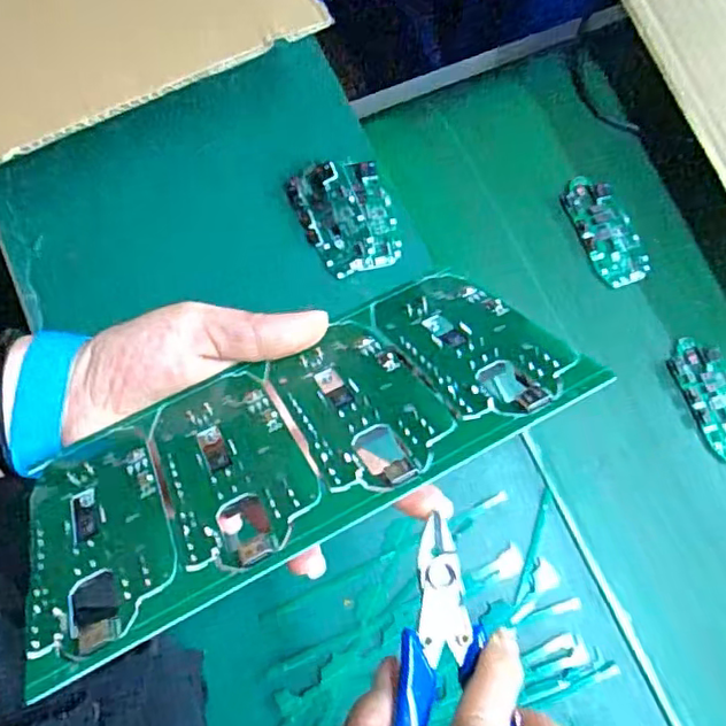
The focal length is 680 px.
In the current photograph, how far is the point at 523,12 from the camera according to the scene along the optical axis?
760 mm

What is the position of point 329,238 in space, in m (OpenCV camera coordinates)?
(-0.026, -0.096, 0.523)

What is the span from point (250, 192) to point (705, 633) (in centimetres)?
47.1

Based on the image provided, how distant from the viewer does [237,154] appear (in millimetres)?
552

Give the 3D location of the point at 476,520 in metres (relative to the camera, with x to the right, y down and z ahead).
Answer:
(0.080, 0.112, 0.479)

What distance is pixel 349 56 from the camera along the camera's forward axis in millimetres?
803

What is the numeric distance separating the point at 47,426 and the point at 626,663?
40.6cm

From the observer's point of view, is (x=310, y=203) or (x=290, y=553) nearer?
(x=290, y=553)

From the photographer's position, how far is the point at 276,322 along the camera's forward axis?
0.268 metres

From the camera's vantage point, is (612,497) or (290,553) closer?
(290,553)

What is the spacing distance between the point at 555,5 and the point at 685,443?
1.695 feet

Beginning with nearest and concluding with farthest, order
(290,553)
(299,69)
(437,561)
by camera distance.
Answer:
1. (290,553)
2. (437,561)
3. (299,69)

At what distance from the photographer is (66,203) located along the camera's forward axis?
0.529 meters

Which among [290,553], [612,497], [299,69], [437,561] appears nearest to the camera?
[290,553]

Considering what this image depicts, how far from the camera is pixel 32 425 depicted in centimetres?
27.6

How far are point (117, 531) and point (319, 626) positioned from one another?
28.2 centimetres

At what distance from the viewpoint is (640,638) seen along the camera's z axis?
1.558 feet

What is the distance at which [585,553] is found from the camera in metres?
0.489

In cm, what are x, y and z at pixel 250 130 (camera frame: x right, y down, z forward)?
(-9.2, -19.1, 55.7)

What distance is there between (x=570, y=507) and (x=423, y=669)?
11.13 inches

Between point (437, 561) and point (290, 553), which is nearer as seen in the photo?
point (290, 553)

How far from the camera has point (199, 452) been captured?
243 mm

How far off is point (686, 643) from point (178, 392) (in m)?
0.409
